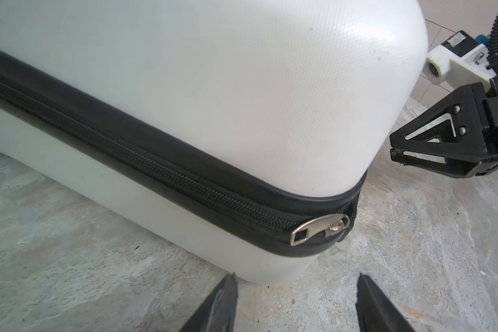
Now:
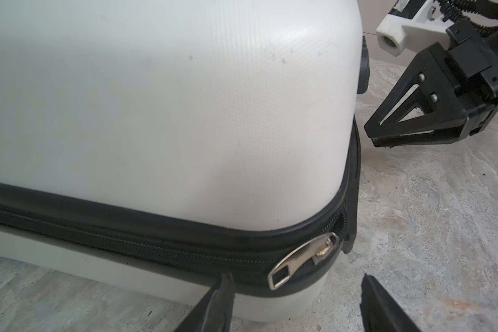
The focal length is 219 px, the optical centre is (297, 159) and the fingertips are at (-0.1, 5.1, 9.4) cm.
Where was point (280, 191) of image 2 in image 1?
[325, 164]
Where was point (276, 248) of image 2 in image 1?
[299, 212]
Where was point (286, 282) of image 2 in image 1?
[302, 243]
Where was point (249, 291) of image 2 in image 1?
[263, 242]
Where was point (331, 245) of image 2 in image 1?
[342, 225]
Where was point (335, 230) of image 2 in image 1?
[347, 214]
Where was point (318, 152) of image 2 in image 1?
[367, 141]
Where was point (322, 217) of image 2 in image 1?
[342, 199]
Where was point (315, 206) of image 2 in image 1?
[340, 187]
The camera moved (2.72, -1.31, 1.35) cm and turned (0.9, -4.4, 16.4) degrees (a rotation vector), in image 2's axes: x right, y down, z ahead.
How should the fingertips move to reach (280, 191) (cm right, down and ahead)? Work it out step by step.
In image 1: (325, 164)
Lens distortion: small
Without the rotation = (325, 164) rotated by (-0.9, 4.4, -16.4) degrees = (343, 157)
Shift in x = 343 - 280 = 63 px
Pixels from centre = 343 - 297 = 46 px
Depth = (focal length * move right - pixels from centre * move ahead) / shift = (219 * 2.72 - 46 * 1.35) / 63 = (595.68 - 62.1) / 63 = 533.58 / 63 = 8.5 cm
Right of the camera = (x - centre x) * depth / focal length = (280 - 297) * 8.5 / 219 = -0.7 cm
Down from the camera = (y - centre y) * depth / focal length = (191 - 159) * 8.5 / 219 = 1.2 cm
Offset = (right, down, depth) - fingertips = (-0.7, 1.2, 8.5) - (-0.1, 5.1, 9.4) = (-0.6, -3.9, -0.9) cm
Is that point where the fingertips would close? no
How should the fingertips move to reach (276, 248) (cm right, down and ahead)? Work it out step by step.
In image 1: (299, 212)
Lens distortion: small
Without the rotation = (299, 212) rotated by (-0.9, 4.4, -16.4) degrees = (331, 211)
Shift in x = 331 - 276 = 55 px
Pixels from centre = 331 - 297 = 34 px
Depth = (focal length * move right - pixels from centre * move ahead) / shift = (219 * 2.72 - 34 * 1.35) / 55 = (595.68 - 45.9) / 55 = 549.78 / 55 = 10.0 cm
Right of the camera: about -1.0 cm
Down from the camera: about 3.8 cm
Offset = (right, down, depth) - fingertips = (-1.0, 3.8, 10.0) - (-0.1, 5.1, 9.4) = (-0.9, -1.3, 0.6) cm
Is that point where the fingertips would close? maybe
